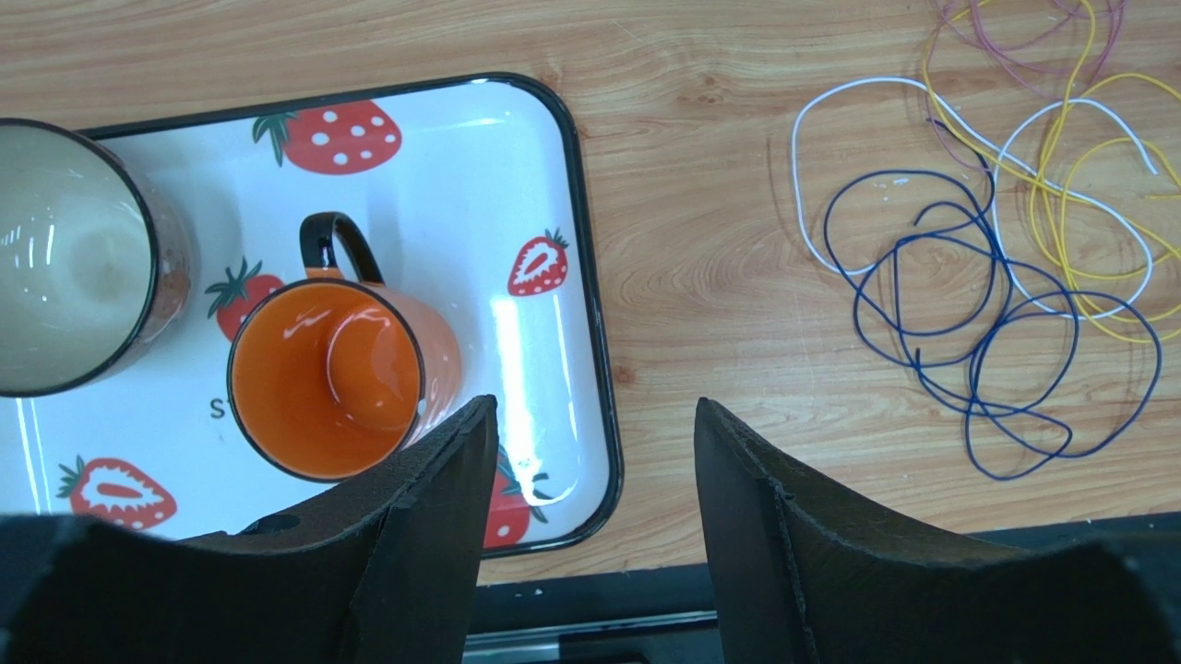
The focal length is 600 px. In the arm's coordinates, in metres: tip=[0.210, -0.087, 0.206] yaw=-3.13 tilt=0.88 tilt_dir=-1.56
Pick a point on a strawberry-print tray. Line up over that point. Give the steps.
Strawberry-print tray: at (554, 179)
Where the gripper would land: (596, 373)
Gap right in the image ~ -0.025 m
Gap up in the image ~ 0.109 m
Image right, in the arm's axes = (cos(yaw), sin(yaw)) = (cos(-3.13), sin(-3.13)) = (-1.000, -0.012)
Image up, in the arm's axes = (-sin(yaw), cos(yaw)) = (0.012, -1.000)
Move = gap right * image right + gap up * image up = -0.025 * (-1.000, -0.012) + 0.109 * (0.012, -1.000) = (0.026, -0.109) m
Target = tip + move = (0.210, -0.087) + (0.026, -0.109) = (0.236, -0.196) m
Length of the move = sqrt(0.026**2 + (-0.109)**2) = 0.112 m
Already lined up (within 0.02 m)? 0.112 >= 0.02, so no
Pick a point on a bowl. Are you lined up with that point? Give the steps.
Bowl: at (68, 276)
Where the gripper would land: (596, 373)
Gap right in the image ~ -0.291 m
Gap up in the image ~ 0.050 m
Image right, in the arm's axes = (cos(yaw), sin(yaw)) = (cos(-3.13), sin(-3.13)) = (-1.000, -0.012)
Image up, in the arm's axes = (-sin(yaw), cos(yaw)) = (0.012, -1.000)
Move = gap right * image right + gap up * image up = -0.291 * (-1.000, -0.012) + 0.050 * (0.012, -1.000) = (0.292, -0.047) m
Target = tip + move = (0.210, -0.087) + (0.292, -0.047) = (0.502, -0.134) m
Length of the move = sqrt(0.292**2 + (-0.047)**2) = 0.296 m
Lined up (within 0.02 m)? 0.296 >= 0.02, so no
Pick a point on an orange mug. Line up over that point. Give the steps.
Orange mug: at (332, 380)
Where the gripper would land: (596, 373)
Gap right in the image ~ -0.148 m
Gap up in the image ~ -0.006 m
Image right, in the arm's axes = (cos(yaw), sin(yaw)) = (cos(-3.13), sin(-3.13)) = (-1.000, -0.012)
Image up, in the arm's axes = (-sin(yaw), cos(yaw)) = (0.012, -1.000)
Move = gap right * image right + gap up * image up = -0.148 * (-1.000, -0.012) + (-0.006) * (0.012, -1.000) = (0.148, 0.008) m
Target = tip + move = (0.210, -0.087) + (0.148, 0.008) = (0.358, -0.079) m
Length of the move = sqrt(0.148**2 + 0.008**2) = 0.148 m
Already lined up (within 0.02 m)? 0.148 >= 0.02, so no
